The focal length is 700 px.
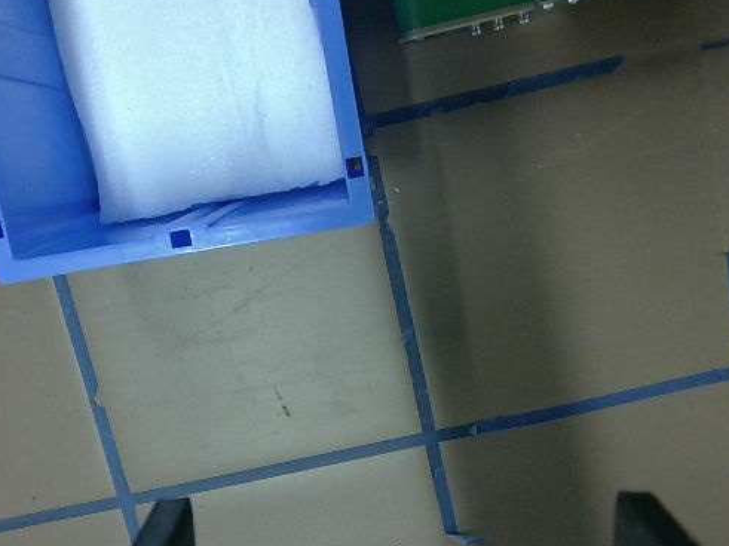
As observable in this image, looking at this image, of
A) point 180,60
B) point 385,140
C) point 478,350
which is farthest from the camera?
point 478,350

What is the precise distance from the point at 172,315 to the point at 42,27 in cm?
21.0

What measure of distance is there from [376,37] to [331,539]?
38.1 cm

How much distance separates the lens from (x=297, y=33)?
0.433 meters

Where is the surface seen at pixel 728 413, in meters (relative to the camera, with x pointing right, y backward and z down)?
(0.275, -0.530, 0.106)

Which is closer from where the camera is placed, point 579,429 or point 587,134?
point 587,134

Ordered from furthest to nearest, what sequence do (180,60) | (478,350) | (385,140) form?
1. (478,350)
2. (385,140)
3. (180,60)

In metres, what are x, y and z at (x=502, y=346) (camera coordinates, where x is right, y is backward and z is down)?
(0.102, -0.516, 0.054)

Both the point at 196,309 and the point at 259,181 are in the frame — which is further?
the point at 196,309

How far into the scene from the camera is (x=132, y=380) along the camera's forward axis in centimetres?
52.2

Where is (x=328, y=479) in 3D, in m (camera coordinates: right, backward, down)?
(-0.028, -0.539, 0.160)

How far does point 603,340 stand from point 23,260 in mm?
392

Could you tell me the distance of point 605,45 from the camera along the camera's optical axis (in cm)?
46.7

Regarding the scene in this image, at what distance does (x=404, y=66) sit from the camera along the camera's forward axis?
0.468 meters

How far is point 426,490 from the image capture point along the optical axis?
54.2 cm

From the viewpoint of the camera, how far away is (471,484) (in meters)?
0.541

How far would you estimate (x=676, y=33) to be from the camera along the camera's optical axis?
18.36 inches

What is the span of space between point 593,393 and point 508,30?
0.271 meters

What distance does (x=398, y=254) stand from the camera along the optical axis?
19.67 inches

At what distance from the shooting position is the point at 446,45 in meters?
0.465

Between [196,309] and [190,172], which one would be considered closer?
[190,172]

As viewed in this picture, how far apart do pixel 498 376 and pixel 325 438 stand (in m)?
0.139

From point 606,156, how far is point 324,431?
0.288m
